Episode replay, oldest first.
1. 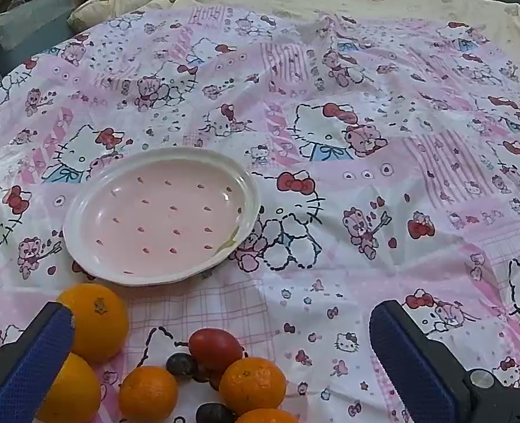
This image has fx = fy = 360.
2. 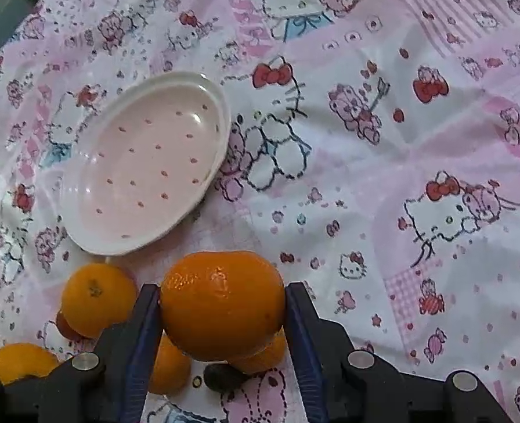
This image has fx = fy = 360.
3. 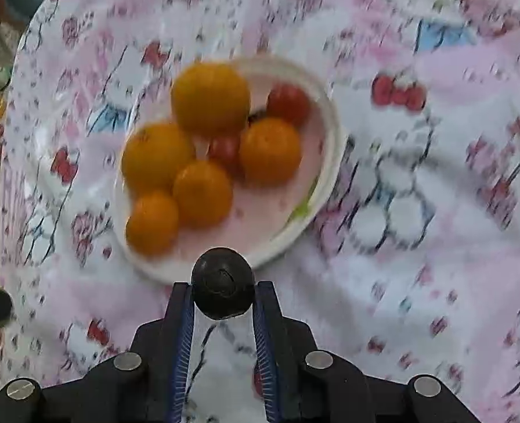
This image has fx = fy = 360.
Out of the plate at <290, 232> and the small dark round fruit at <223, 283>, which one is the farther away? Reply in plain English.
It's the plate.
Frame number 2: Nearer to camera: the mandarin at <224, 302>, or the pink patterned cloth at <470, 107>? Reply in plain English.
the mandarin
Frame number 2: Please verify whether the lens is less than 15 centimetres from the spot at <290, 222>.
no
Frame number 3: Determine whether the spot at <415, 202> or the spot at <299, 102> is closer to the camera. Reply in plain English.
The spot at <415, 202>, it seems.
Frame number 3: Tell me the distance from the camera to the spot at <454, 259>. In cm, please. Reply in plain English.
Depth: 18.4 centimetres.
